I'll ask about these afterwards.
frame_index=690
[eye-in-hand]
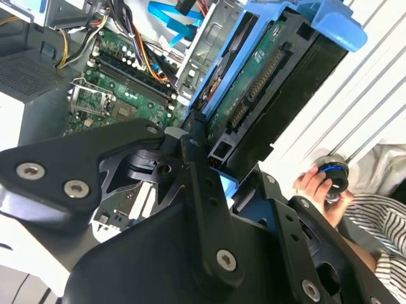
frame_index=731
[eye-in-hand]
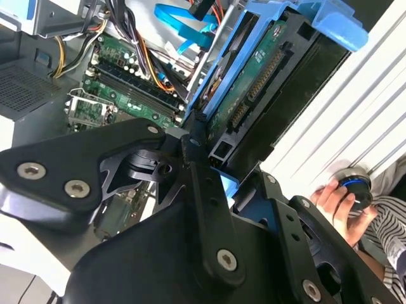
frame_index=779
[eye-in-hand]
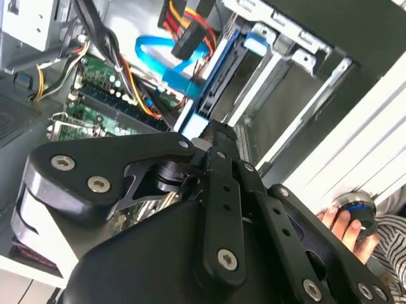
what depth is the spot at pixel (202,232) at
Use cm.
about 7 centimeters
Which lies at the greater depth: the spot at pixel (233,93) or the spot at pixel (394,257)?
the spot at pixel (394,257)
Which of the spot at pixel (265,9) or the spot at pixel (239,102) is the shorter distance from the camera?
the spot at pixel (265,9)
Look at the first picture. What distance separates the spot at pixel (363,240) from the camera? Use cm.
about 79 centimeters
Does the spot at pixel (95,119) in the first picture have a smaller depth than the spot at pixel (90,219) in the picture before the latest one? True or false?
false
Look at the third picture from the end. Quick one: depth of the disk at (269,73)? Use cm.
about 11 centimeters
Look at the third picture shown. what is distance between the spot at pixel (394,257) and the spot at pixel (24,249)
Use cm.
about 85 centimeters
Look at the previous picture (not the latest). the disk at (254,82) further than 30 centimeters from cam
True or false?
false
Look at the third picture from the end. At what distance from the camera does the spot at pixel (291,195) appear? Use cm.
about 56 centimeters
